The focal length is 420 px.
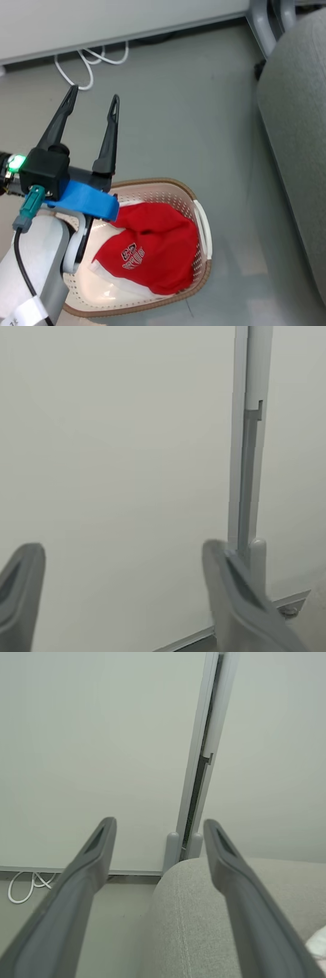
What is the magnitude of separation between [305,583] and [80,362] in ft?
2.248

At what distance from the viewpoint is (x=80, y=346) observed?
0.544m

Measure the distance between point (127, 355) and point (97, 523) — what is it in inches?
9.52

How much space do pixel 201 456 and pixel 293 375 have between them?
22.3cm

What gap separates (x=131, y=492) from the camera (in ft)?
2.093

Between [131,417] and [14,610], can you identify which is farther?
[131,417]

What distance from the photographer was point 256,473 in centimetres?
77.0

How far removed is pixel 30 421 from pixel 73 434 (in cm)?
6.1

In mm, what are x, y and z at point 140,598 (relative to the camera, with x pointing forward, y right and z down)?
(700, -38, 187)

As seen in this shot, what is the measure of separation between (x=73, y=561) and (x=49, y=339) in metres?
0.309

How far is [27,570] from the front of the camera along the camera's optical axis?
9.1cm

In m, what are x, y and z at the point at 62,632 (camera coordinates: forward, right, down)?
(0.632, -0.157, 0.226)

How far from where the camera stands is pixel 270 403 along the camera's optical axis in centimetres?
74.3

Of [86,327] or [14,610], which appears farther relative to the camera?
[86,327]

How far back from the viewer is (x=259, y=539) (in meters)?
0.822

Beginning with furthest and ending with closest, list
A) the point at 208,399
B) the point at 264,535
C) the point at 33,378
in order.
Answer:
the point at 264,535 > the point at 208,399 > the point at 33,378

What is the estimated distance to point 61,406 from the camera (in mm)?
550

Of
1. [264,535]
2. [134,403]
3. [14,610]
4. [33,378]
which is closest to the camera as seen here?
[14,610]

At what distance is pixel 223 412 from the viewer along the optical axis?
695 mm

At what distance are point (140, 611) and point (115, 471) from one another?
0.256 metres

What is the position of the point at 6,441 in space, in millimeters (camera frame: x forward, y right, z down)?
(522, -198, -60)

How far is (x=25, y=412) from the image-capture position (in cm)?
52.7

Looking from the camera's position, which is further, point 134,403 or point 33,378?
point 134,403
